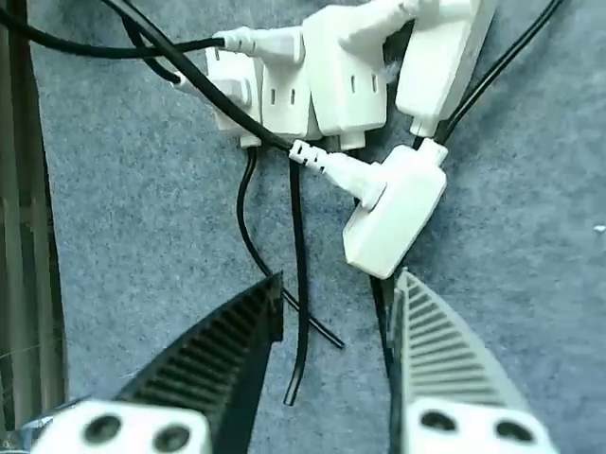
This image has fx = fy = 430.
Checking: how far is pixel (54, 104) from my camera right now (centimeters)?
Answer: Approximately 33 cm
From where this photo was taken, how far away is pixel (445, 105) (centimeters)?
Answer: Approximately 16 cm
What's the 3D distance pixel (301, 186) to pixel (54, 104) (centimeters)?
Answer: Approximately 23 cm
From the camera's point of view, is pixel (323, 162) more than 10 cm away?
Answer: Yes
